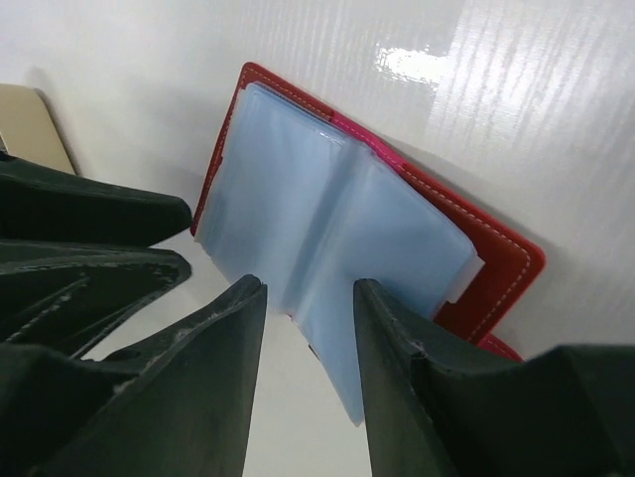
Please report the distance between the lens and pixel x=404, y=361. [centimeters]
7.3 cm

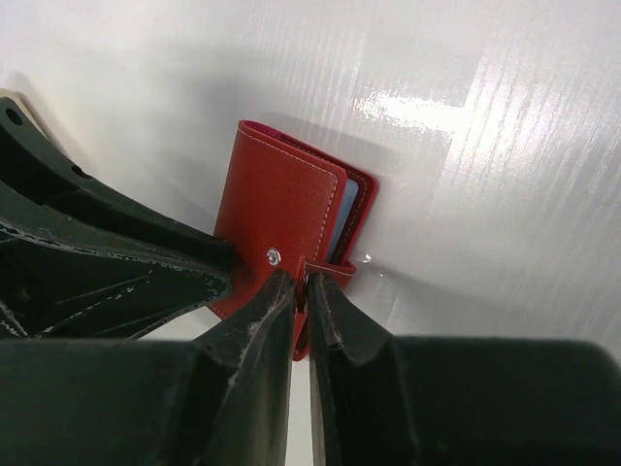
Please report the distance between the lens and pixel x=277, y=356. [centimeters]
8.4 cm

